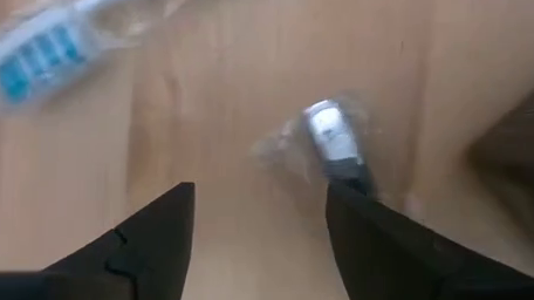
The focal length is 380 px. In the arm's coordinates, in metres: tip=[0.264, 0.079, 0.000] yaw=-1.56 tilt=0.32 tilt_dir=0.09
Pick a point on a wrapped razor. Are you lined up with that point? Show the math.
Wrapped razor: at (335, 142)
Where the gripper would land: (265, 187)
Gap right in the picture ≈ 0.022 m
Gap up in the picture ≈ 0.015 m
Picture right, in the arm's axes = (cos(yaw), sin(yaw)) = (cos(-1.56), sin(-1.56)) = (0.011, -1.000)
Picture up, in the arm's axes = (-sin(yaw), cos(yaw)) = (1.000, 0.011)
Move = gap right × picture right + gap up × picture up = 0.022 × (0.011, -1.000) + 0.015 × (1.000, 0.011) = (0.015, -0.022) m
Goal = tip + move = (0.264, 0.079) + (0.015, -0.022) = (0.279, 0.057) m
Length of the move = √(0.015² + (-0.022)²) = 0.027 m
Lined up (within 0.02 m)? 0.027 ≥ 0.02, so no
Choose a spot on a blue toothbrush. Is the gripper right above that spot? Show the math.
Blue toothbrush: at (47, 56)
Where the gripper would land: (265, 187)
Gap right in the picture ≈ -0.064 m
Gap up in the picture ≈ 0.040 m
Picture right, in the arm's axes = (cos(yaw), sin(yaw)) = (cos(-1.56), sin(-1.56)) = (0.011, -1.000)
Picture up, in the arm's axes = (-sin(yaw), cos(yaw)) = (1.000, 0.011)
Move = gap right × picture right + gap up × picture up = -0.064 × (0.011, -1.000) + 0.040 × (1.000, 0.011) = (0.039, 0.064) m
Goal = tip + move = (0.264, 0.079) + (0.039, 0.064) = (0.303, 0.143) m
Length of the move = √(0.039² + 0.064²) = 0.075 m
Lined up (within 0.02 m)? 0.075 ≥ 0.02, so no
